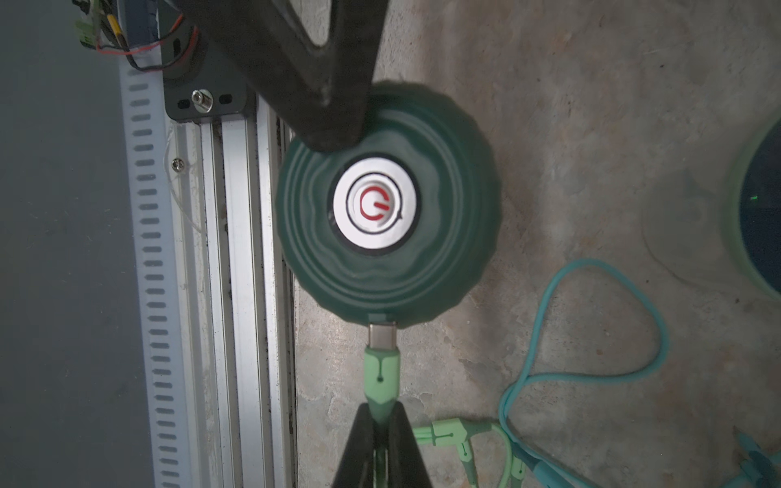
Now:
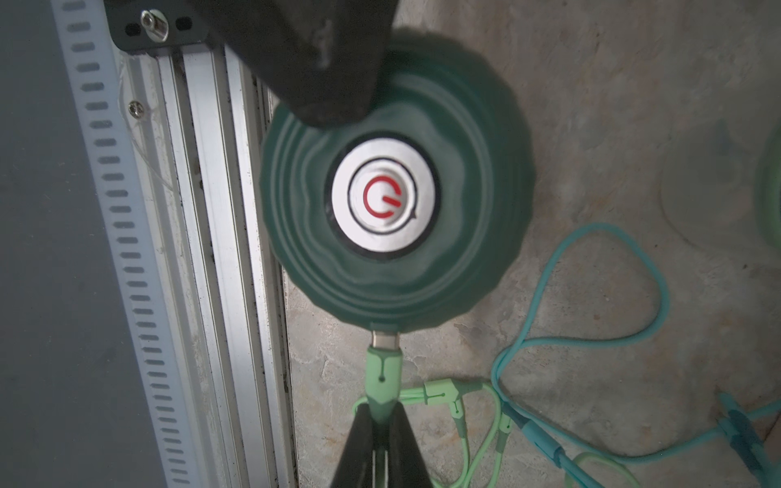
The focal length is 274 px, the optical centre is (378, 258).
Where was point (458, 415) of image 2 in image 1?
[466, 458]
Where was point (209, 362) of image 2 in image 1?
[217, 398]
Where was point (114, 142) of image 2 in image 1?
[155, 191]
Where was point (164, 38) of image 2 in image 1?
[208, 110]
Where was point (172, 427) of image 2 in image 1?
[173, 468]
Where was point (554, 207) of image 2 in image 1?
[547, 245]
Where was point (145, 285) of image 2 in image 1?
[164, 319]
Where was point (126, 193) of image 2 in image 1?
[159, 235]
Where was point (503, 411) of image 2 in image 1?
[514, 454]
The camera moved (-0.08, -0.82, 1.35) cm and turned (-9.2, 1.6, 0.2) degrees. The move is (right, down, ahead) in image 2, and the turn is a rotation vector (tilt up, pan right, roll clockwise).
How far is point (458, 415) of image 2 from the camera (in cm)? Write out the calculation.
Same point in image 1: (466, 458)
Lens distortion: small, but non-square pixels can throw off triangulation
Depth ≈ 20.6 cm
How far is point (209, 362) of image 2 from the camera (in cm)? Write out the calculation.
Same point in image 1: (217, 398)
Lens distortion: small, but non-square pixels can throw off triangulation
Depth ≈ 23.0 cm
